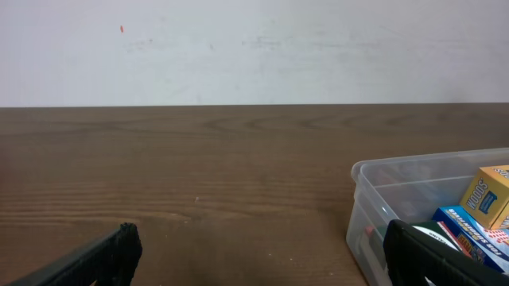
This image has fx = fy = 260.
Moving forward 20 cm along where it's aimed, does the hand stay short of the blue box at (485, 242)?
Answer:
nope
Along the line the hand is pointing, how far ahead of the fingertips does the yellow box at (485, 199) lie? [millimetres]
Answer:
151 mm
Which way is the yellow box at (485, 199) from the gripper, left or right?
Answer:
right
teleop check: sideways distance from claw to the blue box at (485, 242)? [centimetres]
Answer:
right by 23.4 cm
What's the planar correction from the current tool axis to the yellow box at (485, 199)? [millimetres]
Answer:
right by 248 mm; down by 104 mm
